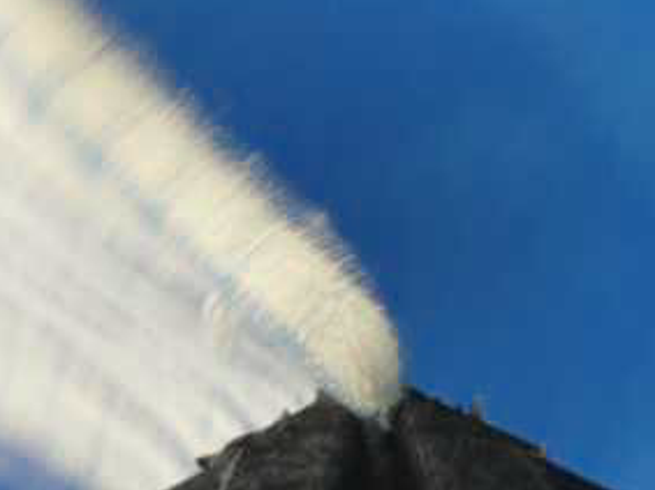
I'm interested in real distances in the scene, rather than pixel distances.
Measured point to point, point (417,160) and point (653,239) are 5.6 centimetres apart.
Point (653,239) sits 33.5 centimetres from the camera.
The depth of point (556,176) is 34.0 centimetres.
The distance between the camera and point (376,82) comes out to 34.9 centimetres.
